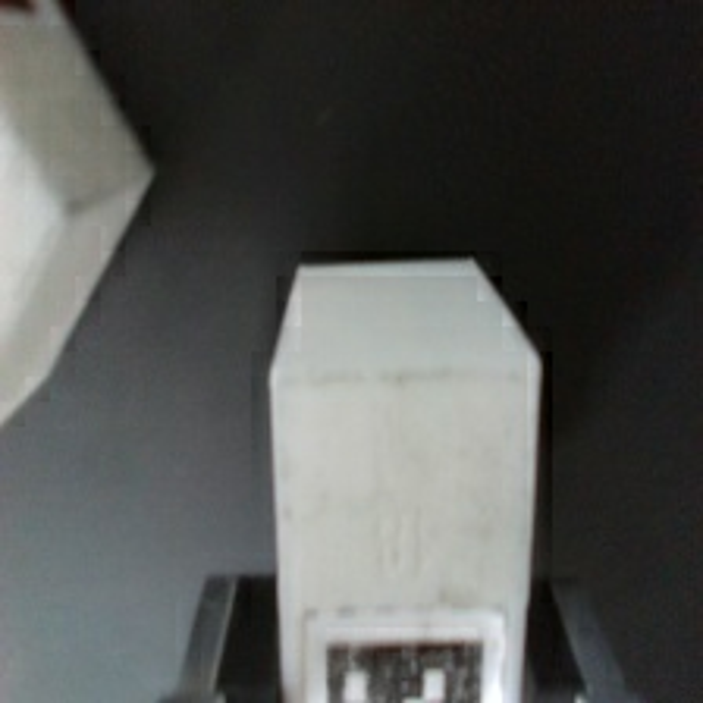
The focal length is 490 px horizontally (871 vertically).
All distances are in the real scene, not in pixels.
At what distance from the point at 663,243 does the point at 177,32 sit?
0.316ft

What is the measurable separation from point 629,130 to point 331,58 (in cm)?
5.8

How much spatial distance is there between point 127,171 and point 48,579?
56 mm

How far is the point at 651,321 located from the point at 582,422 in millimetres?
18

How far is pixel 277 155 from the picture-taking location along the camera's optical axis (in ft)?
0.306

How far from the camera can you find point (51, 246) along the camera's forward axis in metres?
0.071

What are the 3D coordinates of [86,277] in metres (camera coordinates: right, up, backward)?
(-0.049, 0.007, -0.091)

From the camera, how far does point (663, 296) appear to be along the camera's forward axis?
10.2 cm

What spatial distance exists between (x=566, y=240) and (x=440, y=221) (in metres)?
0.025

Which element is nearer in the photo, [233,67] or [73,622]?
[233,67]

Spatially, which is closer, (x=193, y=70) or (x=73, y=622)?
(x=193, y=70)

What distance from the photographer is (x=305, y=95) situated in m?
0.092

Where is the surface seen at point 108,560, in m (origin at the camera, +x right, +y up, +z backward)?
(-0.054, -0.026, -0.108)

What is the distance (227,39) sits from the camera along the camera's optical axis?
0.293ft

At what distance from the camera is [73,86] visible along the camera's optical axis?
0.085 m

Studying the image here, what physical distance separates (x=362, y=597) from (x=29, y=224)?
0.054 m

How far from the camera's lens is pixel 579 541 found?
11.1 cm

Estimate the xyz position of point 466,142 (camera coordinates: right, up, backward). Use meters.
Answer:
(0.021, 0.022, -0.095)

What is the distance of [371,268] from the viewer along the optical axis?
97 millimetres

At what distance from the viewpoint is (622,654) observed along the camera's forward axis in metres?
0.117
